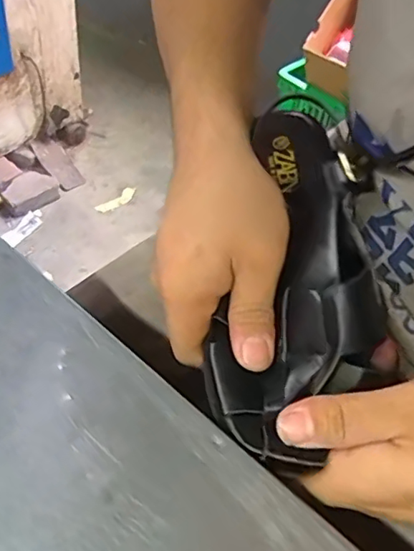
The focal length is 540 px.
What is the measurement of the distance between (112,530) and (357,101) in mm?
250

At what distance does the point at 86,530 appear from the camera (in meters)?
0.246

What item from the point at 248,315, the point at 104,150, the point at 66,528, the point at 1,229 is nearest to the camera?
the point at 66,528

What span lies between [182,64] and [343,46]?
1015 mm

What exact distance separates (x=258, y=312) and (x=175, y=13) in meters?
0.224

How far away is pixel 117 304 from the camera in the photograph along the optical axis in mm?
457

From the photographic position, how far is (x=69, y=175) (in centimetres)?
155.1

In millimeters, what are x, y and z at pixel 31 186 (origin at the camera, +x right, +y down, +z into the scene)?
(-507, -258, 1496)

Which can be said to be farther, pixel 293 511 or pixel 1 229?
pixel 1 229

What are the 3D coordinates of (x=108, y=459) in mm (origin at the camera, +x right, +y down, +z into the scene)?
(-49, 89, 267)

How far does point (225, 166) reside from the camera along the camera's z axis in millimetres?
313

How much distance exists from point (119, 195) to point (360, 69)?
1.318 metres

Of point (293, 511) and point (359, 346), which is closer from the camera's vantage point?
point (293, 511)

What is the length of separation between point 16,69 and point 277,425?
144.0 centimetres

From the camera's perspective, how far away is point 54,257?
1.383 m

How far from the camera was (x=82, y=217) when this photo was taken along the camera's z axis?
4.864 ft

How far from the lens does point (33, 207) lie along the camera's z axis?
4.820 feet

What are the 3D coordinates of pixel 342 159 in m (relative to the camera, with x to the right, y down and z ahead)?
(0.073, -0.065, 0.309)

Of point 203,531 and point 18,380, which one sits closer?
point 203,531

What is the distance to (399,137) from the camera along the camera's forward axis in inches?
11.02

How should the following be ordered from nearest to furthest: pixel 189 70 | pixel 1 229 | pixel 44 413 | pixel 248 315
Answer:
pixel 44 413 → pixel 248 315 → pixel 189 70 → pixel 1 229

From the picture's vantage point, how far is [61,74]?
61.59 inches

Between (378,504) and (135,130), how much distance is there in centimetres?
170.1
